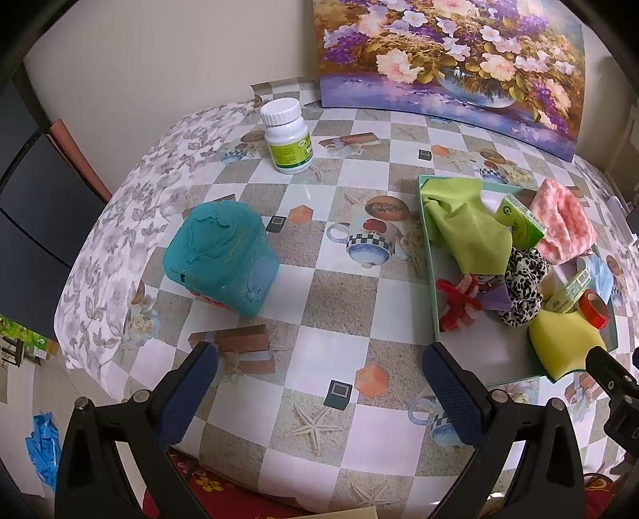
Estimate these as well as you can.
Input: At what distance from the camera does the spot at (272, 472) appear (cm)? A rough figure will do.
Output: Depth: 16 centimetres.
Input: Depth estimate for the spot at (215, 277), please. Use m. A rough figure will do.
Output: The camera is 0.17 metres from the spot at (215, 277).
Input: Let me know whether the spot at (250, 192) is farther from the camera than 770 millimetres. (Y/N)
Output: N.
